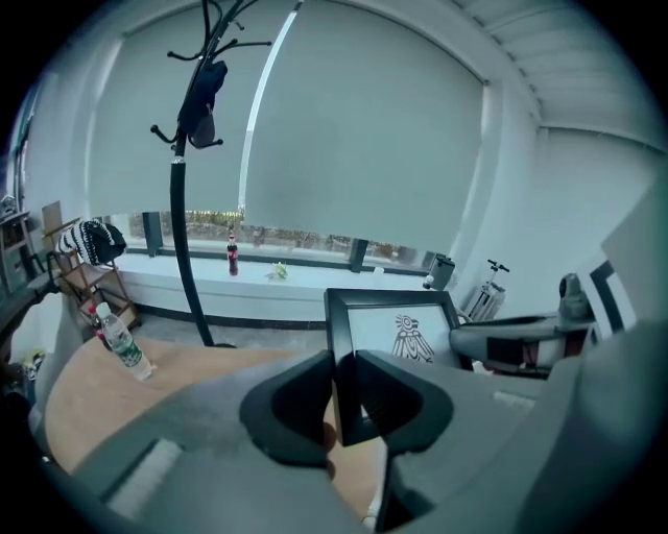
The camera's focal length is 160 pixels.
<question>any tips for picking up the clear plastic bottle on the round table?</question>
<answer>grip it gently around the middle so the plastic doesn't get crushed, and keep it upright.</answer>
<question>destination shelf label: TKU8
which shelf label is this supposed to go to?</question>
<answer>it should go to the shelf labelled TKU8.</answer>
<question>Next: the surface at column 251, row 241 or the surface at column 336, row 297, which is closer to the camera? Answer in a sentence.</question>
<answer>Of the surface at column 251, row 241 and the surface at column 336, row 297, the lower depth value goes to the surface at column 336, row 297.</answer>
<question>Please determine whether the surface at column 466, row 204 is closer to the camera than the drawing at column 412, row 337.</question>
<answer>No</answer>
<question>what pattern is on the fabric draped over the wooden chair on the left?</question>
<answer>black and white stripes</answer>
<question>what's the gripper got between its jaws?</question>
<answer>it's gripping the edge of a black picture frame.</answer>
